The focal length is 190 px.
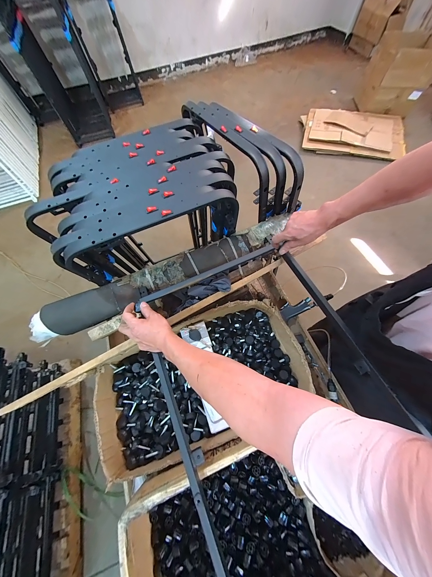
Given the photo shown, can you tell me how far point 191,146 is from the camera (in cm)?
57.5

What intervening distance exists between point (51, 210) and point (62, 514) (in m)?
1.437

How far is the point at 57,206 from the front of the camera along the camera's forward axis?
1.685ft

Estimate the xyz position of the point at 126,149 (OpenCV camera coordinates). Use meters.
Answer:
(-0.282, -0.438, 0.592)

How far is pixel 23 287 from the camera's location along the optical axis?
1.620 m

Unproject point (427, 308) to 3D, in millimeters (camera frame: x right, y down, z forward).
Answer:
(306, 29, 271)

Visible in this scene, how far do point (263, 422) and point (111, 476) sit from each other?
0.458 meters

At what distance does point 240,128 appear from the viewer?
0.583 m

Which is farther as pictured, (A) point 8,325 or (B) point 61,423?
(A) point 8,325

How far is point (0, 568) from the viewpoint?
0.743 meters

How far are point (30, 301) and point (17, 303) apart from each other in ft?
0.357

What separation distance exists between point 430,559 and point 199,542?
0.574 metres

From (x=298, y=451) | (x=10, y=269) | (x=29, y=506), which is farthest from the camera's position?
(x=10, y=269)

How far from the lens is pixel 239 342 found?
0.640m

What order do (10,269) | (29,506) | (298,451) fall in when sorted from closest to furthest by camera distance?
(298,451) < (29,506) < (10,269)

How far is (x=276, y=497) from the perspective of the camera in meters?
0.488

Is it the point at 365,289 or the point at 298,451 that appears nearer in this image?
the point at 298,451

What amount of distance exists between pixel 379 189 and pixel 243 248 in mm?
351

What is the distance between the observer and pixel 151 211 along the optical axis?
1.518 feet

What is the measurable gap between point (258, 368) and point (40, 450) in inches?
48.44

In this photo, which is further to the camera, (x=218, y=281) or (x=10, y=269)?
(x=10, y=269)

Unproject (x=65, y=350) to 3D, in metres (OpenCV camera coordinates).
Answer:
(-1.180, 0.484, 1.474)

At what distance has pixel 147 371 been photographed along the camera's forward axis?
59.8 cm
